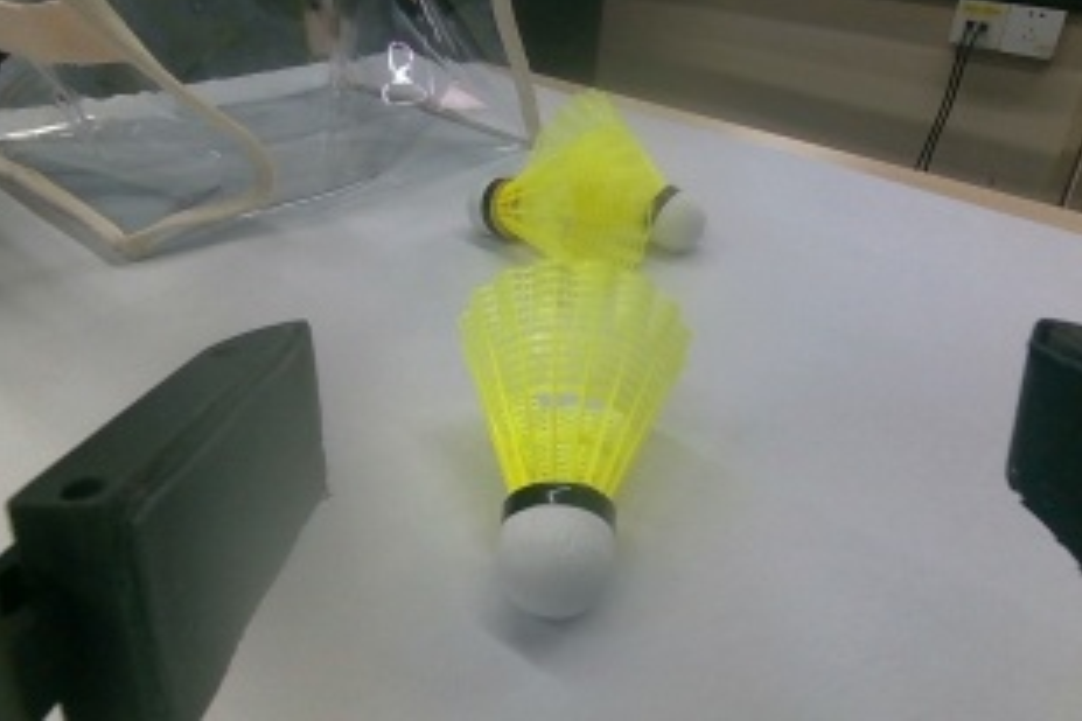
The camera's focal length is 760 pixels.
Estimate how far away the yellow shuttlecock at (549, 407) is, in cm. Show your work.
Real span ≈ 7.6 cm
Opposite edges: (498, 552), (600, 265)
Span in the image = √((600 - 498)² + (552 - 265)²) = 305 px
Distance from the camera = focal length × real span / span in the image = 760 × 7.6 / 305 = 18.9 cm
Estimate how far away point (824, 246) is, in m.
0.362
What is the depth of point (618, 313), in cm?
19.9
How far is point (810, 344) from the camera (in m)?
0.286
